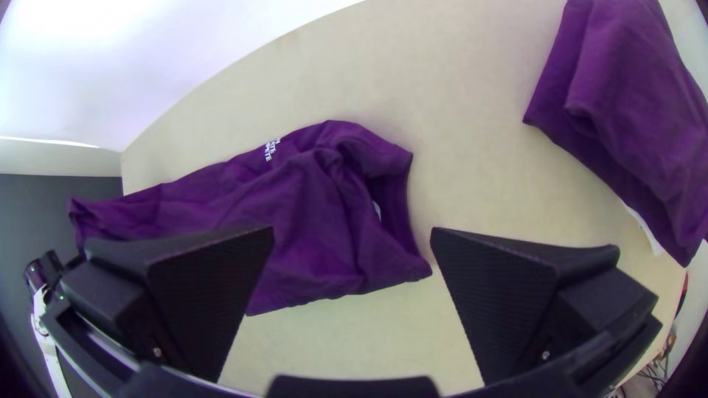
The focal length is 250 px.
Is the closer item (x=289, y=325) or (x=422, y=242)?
(x=422, y=242)

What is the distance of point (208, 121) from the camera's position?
1.142 ft

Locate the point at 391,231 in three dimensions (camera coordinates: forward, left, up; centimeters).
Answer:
(25.3, -3.7, -6.4)

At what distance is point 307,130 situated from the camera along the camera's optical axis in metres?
0.27

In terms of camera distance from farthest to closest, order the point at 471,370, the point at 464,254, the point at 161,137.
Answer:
the point at 161,137, the point at 471,370, the point at 464,254

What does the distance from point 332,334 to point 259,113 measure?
0.31 m

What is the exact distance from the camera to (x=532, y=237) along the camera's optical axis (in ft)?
0.70

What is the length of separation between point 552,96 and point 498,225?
142mm

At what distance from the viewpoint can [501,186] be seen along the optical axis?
0.23m

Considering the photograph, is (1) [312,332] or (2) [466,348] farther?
(1) [312,332]

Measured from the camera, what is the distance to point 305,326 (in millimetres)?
289

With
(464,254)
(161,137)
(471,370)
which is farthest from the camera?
(161,137)

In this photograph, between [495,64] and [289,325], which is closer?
[495,64]

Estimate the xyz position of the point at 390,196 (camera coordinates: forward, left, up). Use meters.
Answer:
(0.255, -0.036, -0.028)

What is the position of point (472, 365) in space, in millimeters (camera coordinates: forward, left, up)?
(221, -149, -249)

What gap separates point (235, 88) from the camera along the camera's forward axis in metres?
0.33

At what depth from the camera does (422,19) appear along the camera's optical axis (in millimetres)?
255

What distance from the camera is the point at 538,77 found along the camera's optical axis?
21.4 centimetres

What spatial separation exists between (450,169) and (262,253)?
0.21 m

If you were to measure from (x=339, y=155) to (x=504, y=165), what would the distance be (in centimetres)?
16.9

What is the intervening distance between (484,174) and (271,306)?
27.7 centimetres

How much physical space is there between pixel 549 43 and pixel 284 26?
0.45m

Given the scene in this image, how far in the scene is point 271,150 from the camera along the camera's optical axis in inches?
11.36
